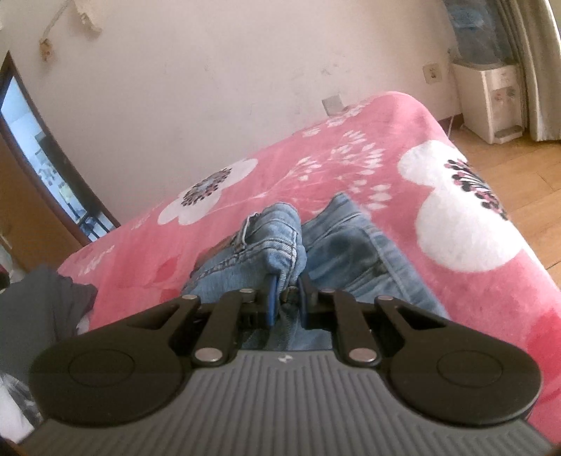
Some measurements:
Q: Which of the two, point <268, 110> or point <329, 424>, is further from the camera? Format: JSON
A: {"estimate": "point <268, 110>"}
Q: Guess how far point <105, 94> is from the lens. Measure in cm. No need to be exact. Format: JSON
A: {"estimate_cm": 107}
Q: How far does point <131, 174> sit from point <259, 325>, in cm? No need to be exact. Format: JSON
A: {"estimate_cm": 169}
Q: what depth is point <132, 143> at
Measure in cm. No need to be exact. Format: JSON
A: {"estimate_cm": 129}
